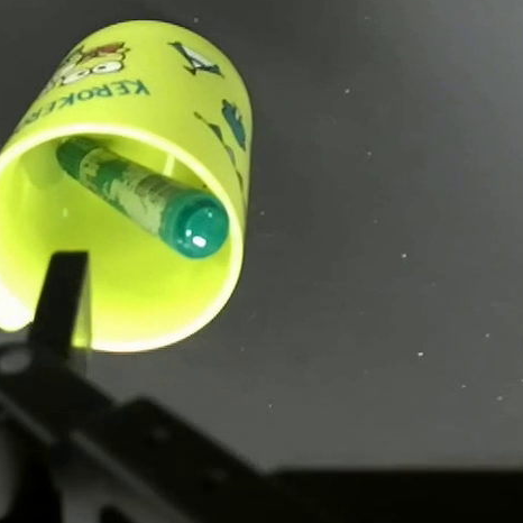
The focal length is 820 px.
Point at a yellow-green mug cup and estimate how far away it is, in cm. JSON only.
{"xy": [145, 92], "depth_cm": 26.2}
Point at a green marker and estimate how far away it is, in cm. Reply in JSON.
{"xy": [175, 210], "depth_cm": 23.9}
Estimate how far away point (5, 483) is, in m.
0.116
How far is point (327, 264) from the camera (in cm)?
36.7
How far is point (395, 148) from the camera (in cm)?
33.4
